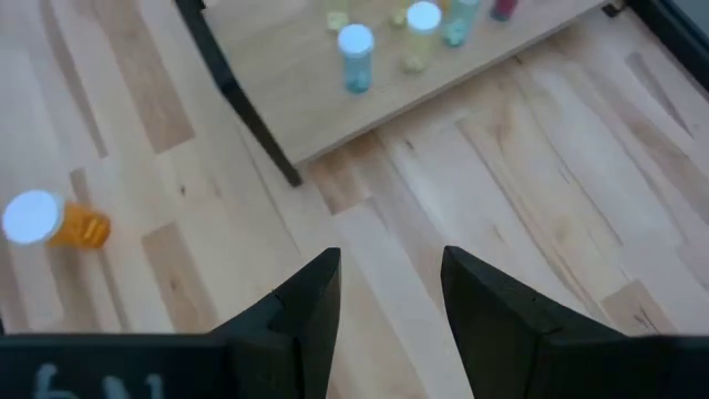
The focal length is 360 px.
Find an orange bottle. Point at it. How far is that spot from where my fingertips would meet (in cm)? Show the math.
Where the fingertips would meet: pixel (395, 260), depth ≈ 10.9 cm
Orange bottle: pixel (48, 220), depth ≈ 28.8 cm
Forward = object depth − fingertip depth = 28.8 − 10.9 = 17.9 cm
Right of the fingertips ≈ -26.5 cm
Down from the fingertips ≈ -0.2 cm
Total distance = √(forward² + right² + down²) = √(17.9² + (-26.5)² + (-0.2)²) = 32.0 cm
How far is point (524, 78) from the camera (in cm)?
38.4
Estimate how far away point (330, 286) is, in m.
0.084
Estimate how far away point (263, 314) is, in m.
0.065
